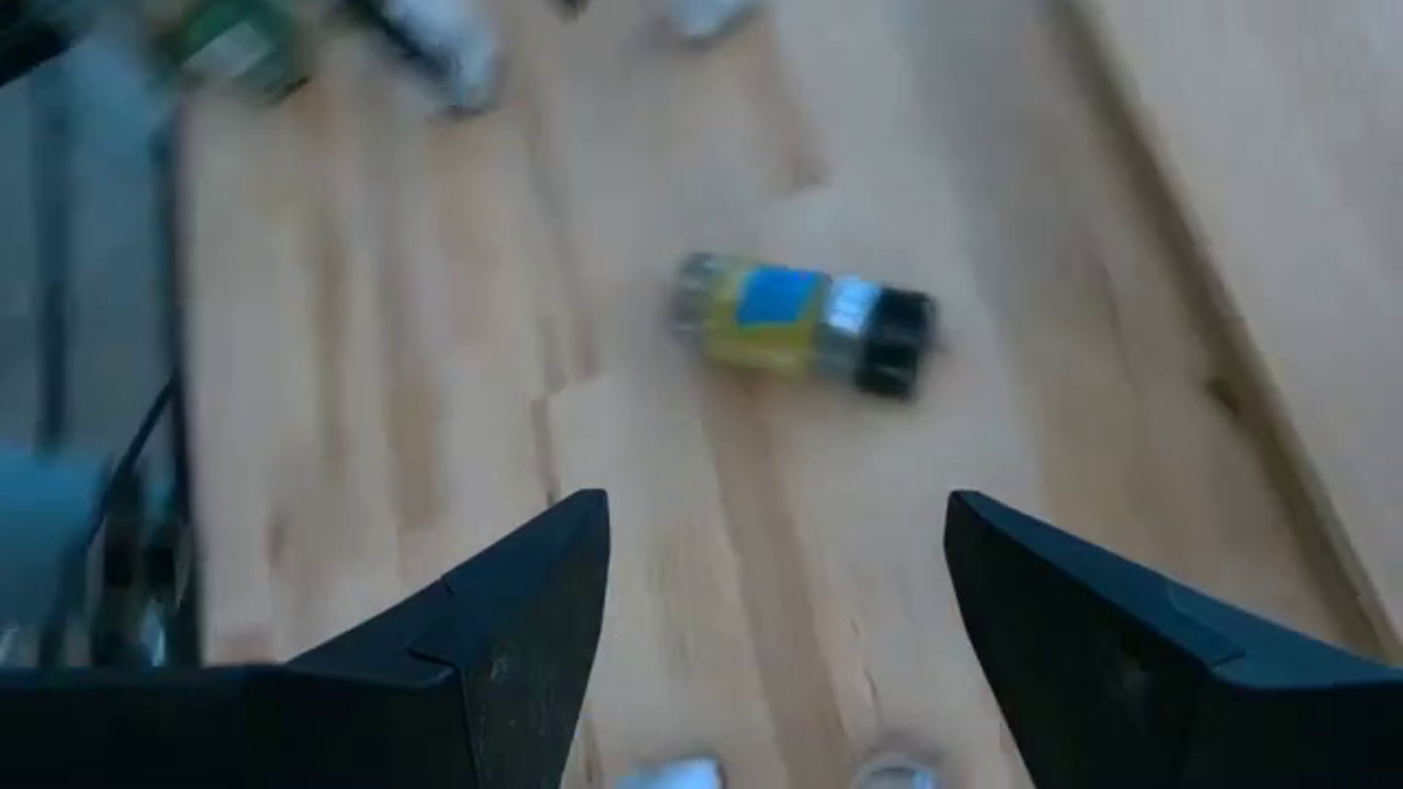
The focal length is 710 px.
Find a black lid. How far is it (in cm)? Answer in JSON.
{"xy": [899, 336], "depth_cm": 26.7}
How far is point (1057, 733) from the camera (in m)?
0.077
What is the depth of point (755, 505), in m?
0.313
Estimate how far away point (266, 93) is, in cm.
44.5
